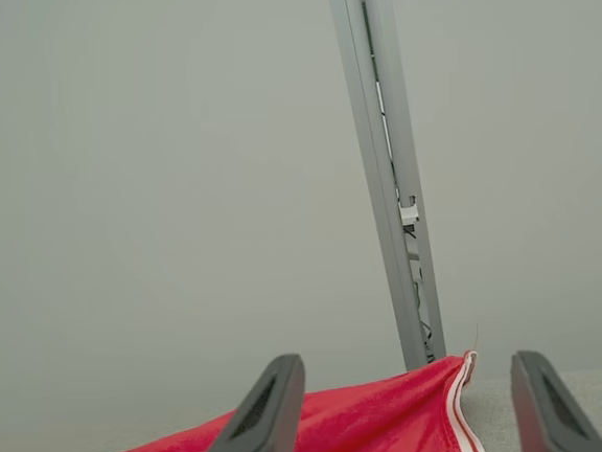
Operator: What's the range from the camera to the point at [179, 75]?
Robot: In this image, the depth of the point at [179, 75] is roughly 29.0 inches.
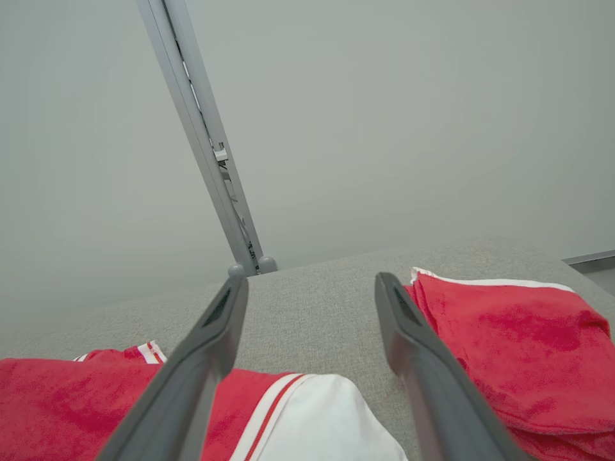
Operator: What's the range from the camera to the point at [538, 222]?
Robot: In this image, the depth of the point at [538, 222] is roughly 28.0 inches.
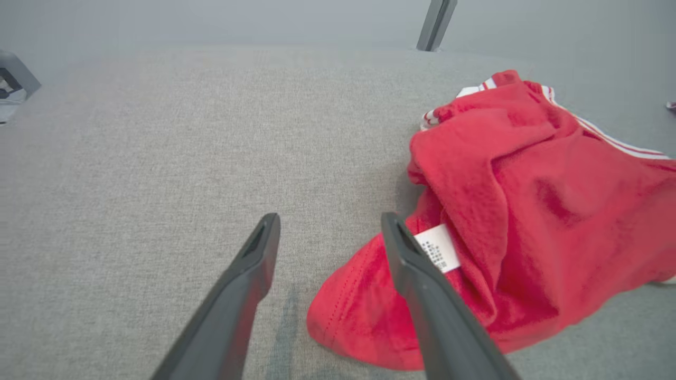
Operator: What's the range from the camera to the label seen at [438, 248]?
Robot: In this image, the depth of the label seen at [438, 248] is roughly 5.7 inches.
